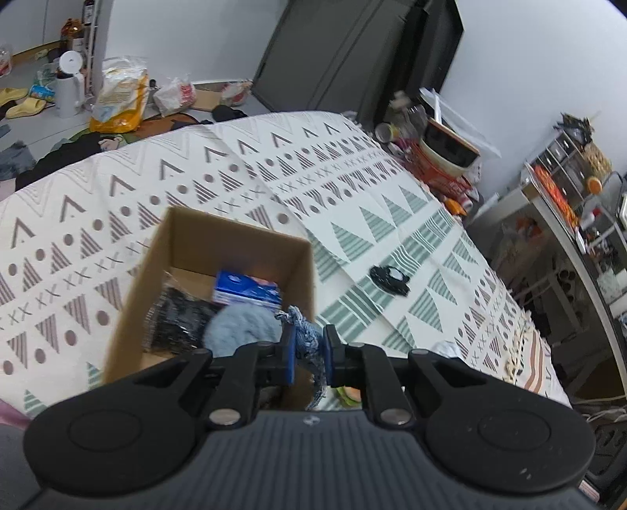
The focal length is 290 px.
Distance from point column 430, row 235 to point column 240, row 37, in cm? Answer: Best guess: 140 centimetres.
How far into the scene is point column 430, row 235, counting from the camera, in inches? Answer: Roughly 23 inches.
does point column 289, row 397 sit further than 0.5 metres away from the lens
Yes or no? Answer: no
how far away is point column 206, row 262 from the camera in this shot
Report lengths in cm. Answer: Roughly 32 centimetres.
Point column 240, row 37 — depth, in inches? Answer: Looks like 46 inches.
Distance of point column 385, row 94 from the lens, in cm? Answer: Roughly 76 centimetres.
